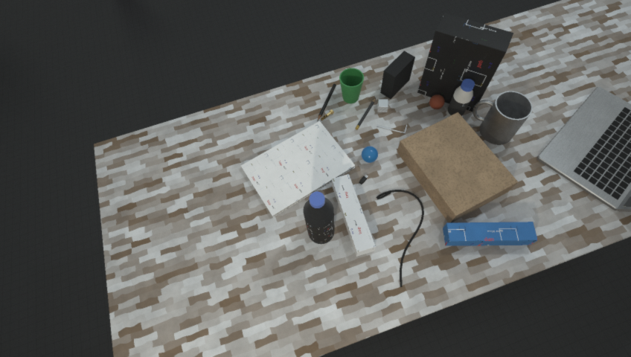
### What's the 3D distance the cup at pixel (351, 80) to the box at pixel (396, 74), in inches?
5.1 in

### Is the book at pixel (297, 168) more remote from the camera than point (205, 8)?
Nope

### I'd like the distance from the camera to the box at pixel (396, 74). (in inches)
39.0 in

